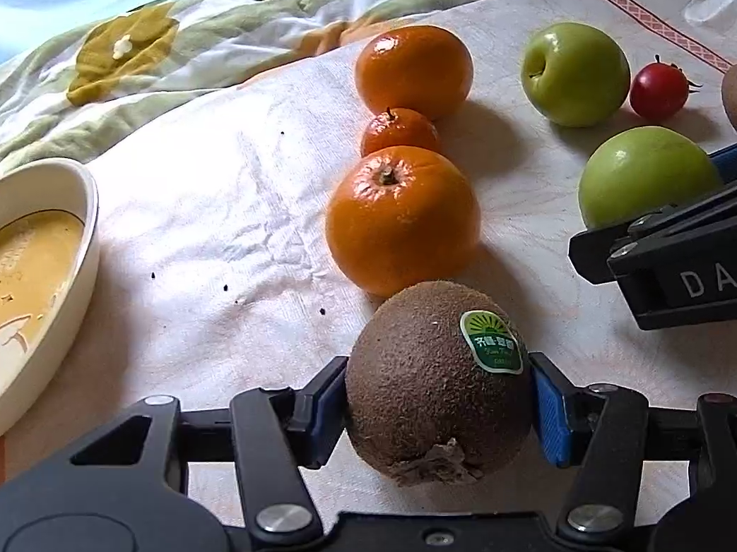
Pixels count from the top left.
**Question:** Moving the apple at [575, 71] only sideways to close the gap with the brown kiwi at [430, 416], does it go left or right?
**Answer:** left

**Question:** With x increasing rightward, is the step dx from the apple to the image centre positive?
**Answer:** no

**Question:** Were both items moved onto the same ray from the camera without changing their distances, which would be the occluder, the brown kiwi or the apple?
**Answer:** the brown kiwi

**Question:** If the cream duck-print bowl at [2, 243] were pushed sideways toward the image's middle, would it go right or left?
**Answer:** right

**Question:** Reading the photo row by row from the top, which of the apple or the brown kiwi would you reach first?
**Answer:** the apple

